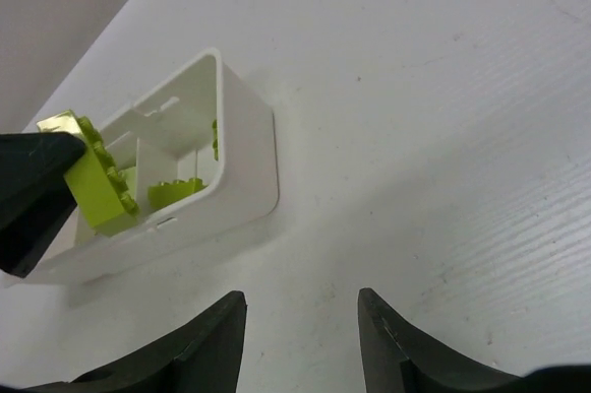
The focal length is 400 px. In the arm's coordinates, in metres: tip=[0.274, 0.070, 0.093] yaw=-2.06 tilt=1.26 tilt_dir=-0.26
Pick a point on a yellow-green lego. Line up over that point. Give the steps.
Yellow-green lego: pixel (95, 182)
Going straight down, the gripper lands at: (390, 319)
Offset right in the picture ≈ -0.110 m
Offset up in the picture ≈ 0.068 m
Picture right, in the arm's axes = (cos(yaw), sin(yaw)) = (cos(-2.06), sin(-2.06)) = (-0.470, -0.883)
Picture up, in the arm's axes = (-sin(yaw), cos(yaw)) = (0.883, -0.470)
Move = offset right × picture right + offset up × picture up = -0.110 × (-0.470, -0.883) + 0.068 × (0.883, -0.470) = (0.112, 0.065) m
Target = tip + move = (0.274, 0.070) + (0.112, 0.065) = (0.386, 0.135) m
Distance to move = √(0.112² + 0.065²) = 0.129 m
Lined up before the move (within 0.02 m)? 0.129 ≥ 0.02, so no
